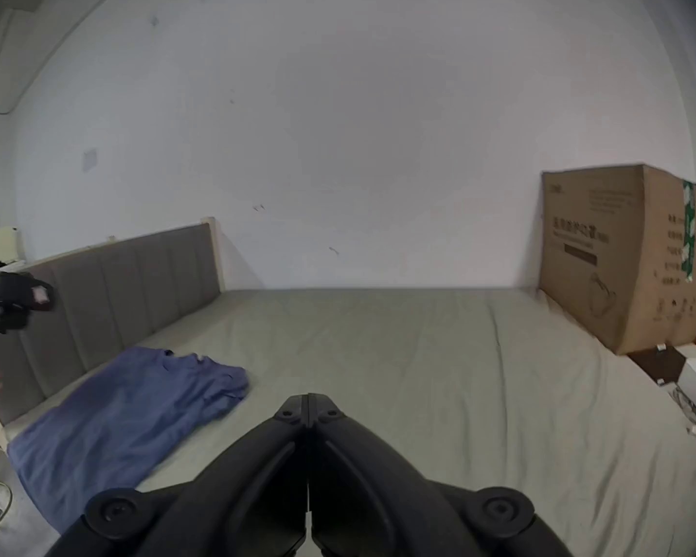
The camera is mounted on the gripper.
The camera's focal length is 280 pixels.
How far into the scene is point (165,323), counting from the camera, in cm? 87.5 cm
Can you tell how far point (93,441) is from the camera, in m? 0.300 m
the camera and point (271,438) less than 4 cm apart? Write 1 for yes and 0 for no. 0
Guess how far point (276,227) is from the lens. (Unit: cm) 119.3 cm
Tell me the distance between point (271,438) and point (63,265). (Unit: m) 0.851 m
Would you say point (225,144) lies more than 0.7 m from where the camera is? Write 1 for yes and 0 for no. 1
